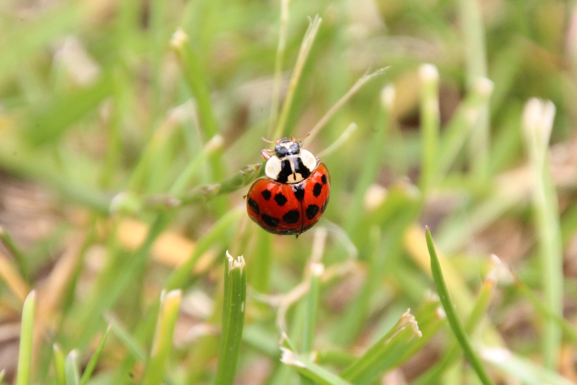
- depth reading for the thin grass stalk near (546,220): 2.6 in.
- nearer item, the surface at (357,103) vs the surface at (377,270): The surface at (377,270).
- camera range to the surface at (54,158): 2.9 in.
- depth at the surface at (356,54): 3.3 in.
